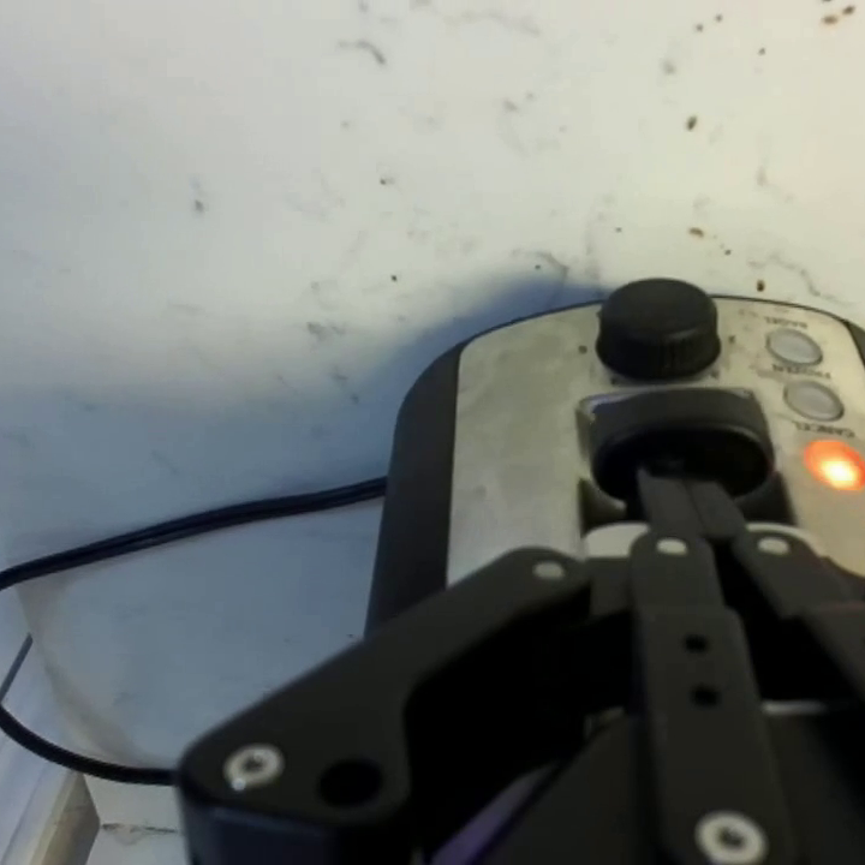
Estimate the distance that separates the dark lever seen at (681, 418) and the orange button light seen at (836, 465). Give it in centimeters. 3.2 cm
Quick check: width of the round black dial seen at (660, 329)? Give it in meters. 0.026 m
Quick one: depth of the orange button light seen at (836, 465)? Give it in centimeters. 17.8 cm
